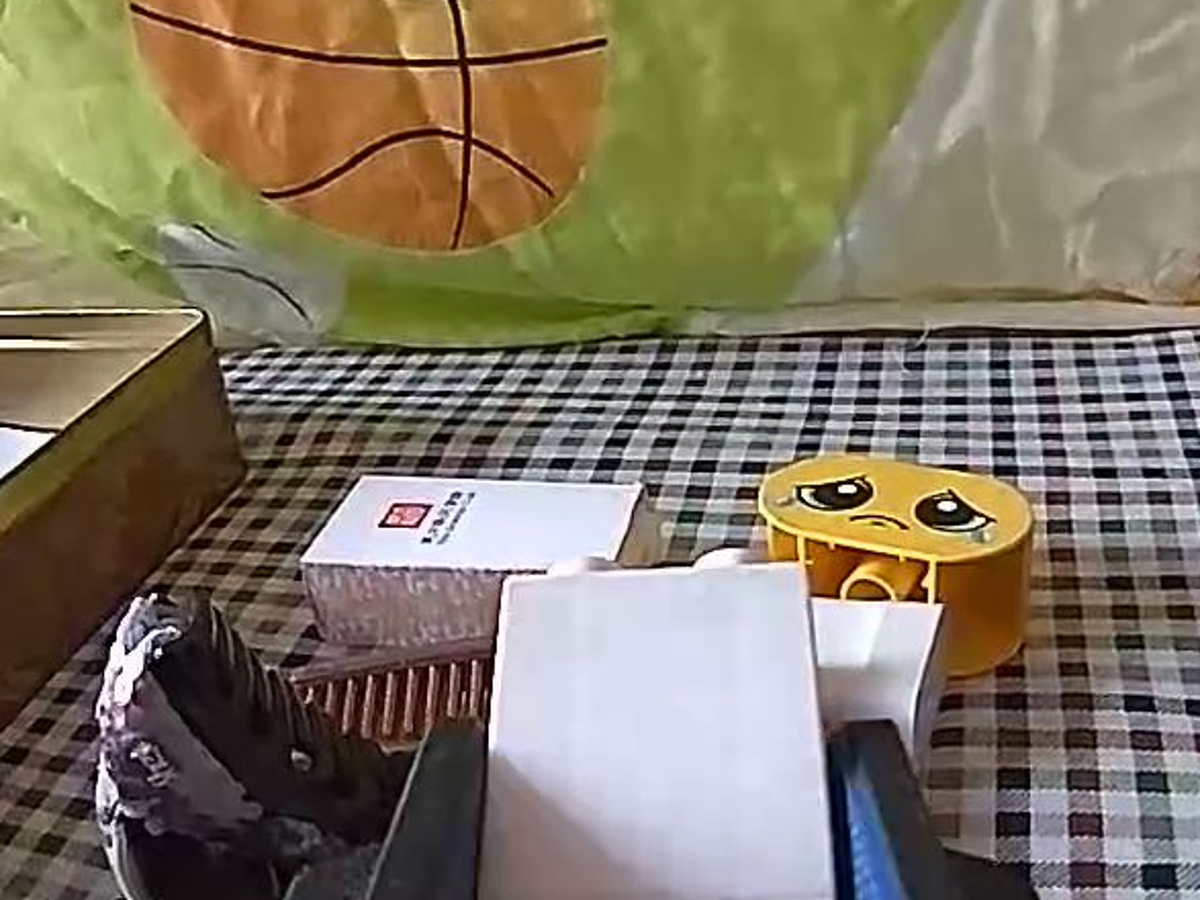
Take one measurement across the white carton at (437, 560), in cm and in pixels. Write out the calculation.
Real size ≈ 8.3 cm
Opposite edges: (303, 559), (653, 564)
Size in the image = √((653 − 303)² + (564 − 559)²) = 350 px
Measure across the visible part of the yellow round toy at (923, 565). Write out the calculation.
Real size ≈ 5.8 cm
Opposite edges: (767, 534), (1027, 587)
Size in the image = √((1027 − 767)² + (587 − 534)²) = 265 px
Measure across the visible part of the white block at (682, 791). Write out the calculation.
Real size ≈ 3.1 cm
Opposite edges: (488, 799), (827, 786)
Size in the image = √((827 − 488)² + (799 − 786)²) = 339 px
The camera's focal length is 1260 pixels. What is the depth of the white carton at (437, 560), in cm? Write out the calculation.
Distance from the camera = focal length × real size ÷ size in the image = 1260 × 8.3 ÷ 350 = 29.9 cm
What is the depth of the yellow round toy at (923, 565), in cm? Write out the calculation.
Distance from the camera = focal length × real size ÷ size in the image = 1260 × 5.8 ÷ 265 = 27.6 cm
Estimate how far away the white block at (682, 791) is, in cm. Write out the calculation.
Distance from the camera = focal length × real size ÷ size in the image = 1260 × 3.1 ÷ 339 = 11.5 cm
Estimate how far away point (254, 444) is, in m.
0.40
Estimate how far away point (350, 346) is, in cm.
46.4
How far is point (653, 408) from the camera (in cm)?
39.6
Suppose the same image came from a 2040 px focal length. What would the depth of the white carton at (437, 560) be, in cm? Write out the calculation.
Distance from the camera = focal length × real size ÷ size in the image = 2040 × 8.3 ÷ 350 = 48.4 cm
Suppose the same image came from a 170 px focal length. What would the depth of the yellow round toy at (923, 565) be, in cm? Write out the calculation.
Distance from the camera = focal length × real size ÷ size in the image = 170 × 5.8 ÷ 265 = 3.7 cm
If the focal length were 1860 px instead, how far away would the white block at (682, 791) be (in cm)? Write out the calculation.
Distance from the camera = focal length × real size ÷ size in the image = 1860 × 3.1 ÷ 339 = 17.0 cm
